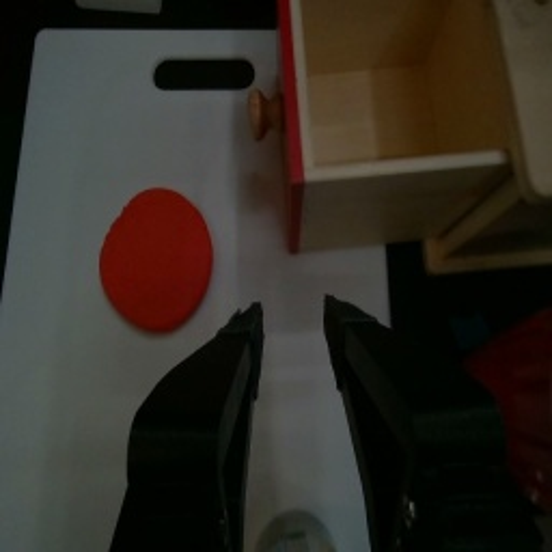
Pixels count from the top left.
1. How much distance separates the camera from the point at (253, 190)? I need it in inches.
Approximately 9.0 in
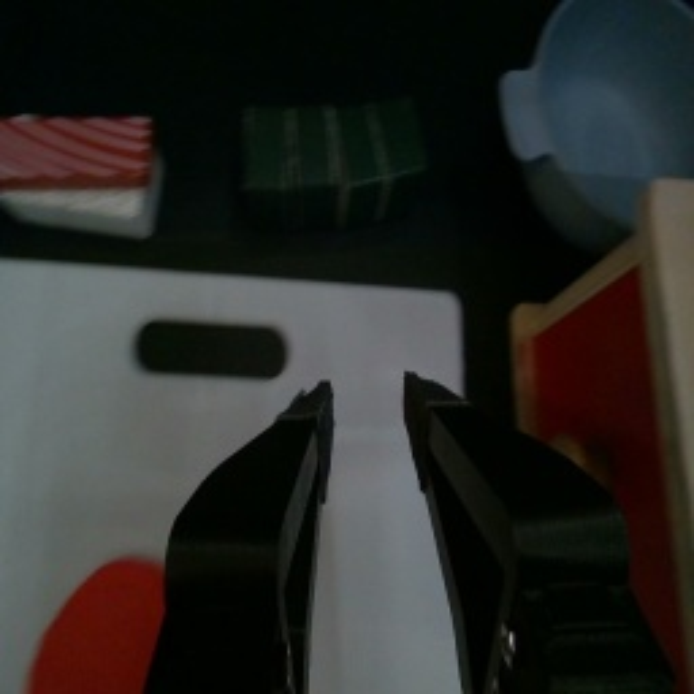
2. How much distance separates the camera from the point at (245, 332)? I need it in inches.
Approximately 8.9 in
